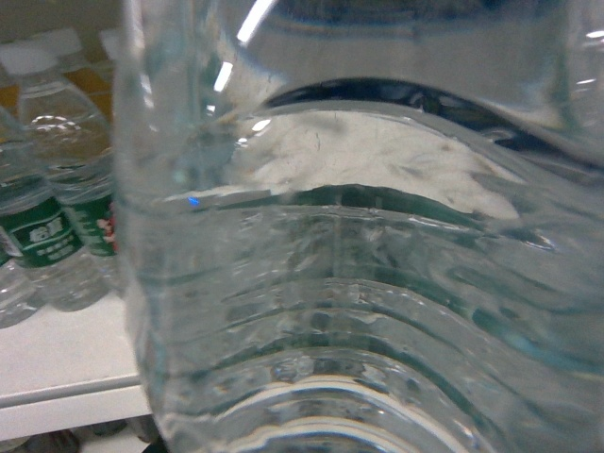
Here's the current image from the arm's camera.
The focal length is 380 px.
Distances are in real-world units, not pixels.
Please give distance of point (90,131) from point (120,328).
In the real scene, point (90,131) and point (120,328) are separated by 174 millimetres, point to point.
What depth would a depth sensor at the camera report for point (119,370)?
Seen from the camera, point (119,370) lies at a depth of 304 millimetres.
how far is point (42,142) from point (119,370) in real life
From point (119,370) to point (42,142) it is 184 millimetres.
Point (103,349) is how far from point (18,330)?
From point (18,330) to point (103,349) it is 101 millimetres.
So which is further, point (90,131) or point (103,349)?
Ranking point (90,131) and point (103,349) by depth, the farther comes out as point (103,349).
